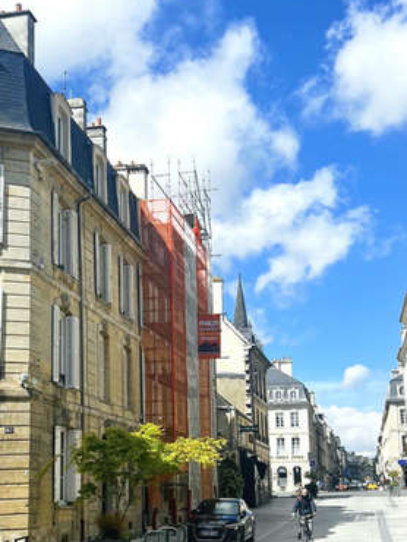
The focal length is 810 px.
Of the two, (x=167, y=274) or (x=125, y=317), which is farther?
(x=167, y=274)

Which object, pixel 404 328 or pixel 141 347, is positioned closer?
pixel 141 347

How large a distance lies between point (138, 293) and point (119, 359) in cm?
341

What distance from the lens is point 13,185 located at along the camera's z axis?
1982 centimetres

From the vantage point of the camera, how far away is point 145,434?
56.3ft

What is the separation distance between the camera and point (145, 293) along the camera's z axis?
1204 inches

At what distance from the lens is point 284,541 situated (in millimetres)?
25516

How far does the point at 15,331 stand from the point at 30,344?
46 centimetres

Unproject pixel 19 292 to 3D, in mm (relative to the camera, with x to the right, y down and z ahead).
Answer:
(-4390, 515, 19220)

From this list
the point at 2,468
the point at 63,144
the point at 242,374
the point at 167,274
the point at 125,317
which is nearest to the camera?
the point at 2,468

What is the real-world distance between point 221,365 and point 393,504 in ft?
48.4

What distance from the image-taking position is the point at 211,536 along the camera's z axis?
75.4 feet

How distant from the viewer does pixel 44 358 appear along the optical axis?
65.9 ft

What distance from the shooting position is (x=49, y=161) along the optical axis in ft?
69.3

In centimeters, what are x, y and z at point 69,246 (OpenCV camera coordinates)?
(-380, -67, 2290)

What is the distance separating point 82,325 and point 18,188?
505 centimetres

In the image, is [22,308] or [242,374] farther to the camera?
[242,374]

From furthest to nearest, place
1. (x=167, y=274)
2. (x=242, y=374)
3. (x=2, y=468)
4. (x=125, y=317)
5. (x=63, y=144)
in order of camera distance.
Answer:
(x=242, y=374) → (x=167, y=274) → (x=125, y=317) → (x=63, y=144) → (x=2, y=468)

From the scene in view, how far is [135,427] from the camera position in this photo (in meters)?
27.6

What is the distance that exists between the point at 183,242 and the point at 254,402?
25.4m

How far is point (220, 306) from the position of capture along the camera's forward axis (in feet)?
167

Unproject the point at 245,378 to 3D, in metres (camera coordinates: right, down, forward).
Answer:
(2.82, 7.34, 54.76)

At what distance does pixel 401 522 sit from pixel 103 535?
20364 millimetres
